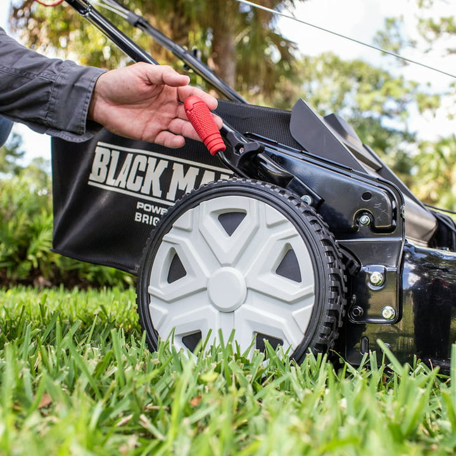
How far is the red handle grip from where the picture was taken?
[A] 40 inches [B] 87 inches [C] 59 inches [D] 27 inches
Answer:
[A]
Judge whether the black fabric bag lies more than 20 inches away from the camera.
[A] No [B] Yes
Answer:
[B]
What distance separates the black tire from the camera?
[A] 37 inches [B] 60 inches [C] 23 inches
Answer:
[A]
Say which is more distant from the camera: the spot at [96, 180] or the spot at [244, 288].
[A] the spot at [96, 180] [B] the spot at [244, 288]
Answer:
[A]
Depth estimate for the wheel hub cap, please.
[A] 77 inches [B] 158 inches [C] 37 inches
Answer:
[C]
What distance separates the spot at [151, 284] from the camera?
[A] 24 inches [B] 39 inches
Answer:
[B]
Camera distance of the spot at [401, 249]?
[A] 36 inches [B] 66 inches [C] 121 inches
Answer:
[A]
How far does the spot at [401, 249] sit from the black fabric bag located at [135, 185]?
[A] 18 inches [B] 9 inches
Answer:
[A]
